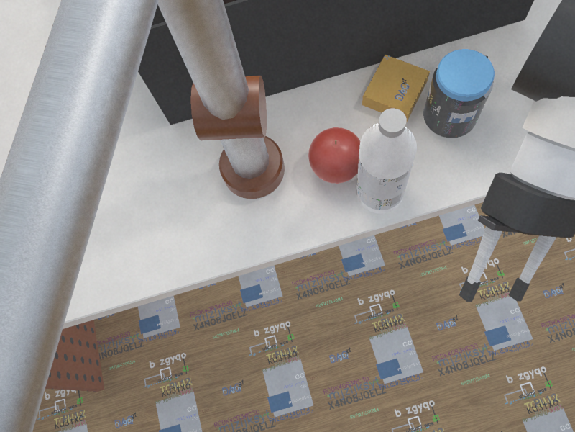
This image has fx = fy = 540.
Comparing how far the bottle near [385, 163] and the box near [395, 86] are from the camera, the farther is the box.
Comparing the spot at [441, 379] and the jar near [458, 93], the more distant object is the spot at [441, 379].
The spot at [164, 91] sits 0.795 meters from the camera.
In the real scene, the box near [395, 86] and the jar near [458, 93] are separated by 0.135 meters, point to point.
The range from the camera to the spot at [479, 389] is 1.328 meters.
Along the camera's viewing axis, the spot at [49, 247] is 0.298 meters out.
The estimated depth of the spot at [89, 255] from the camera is 0.817 meters.
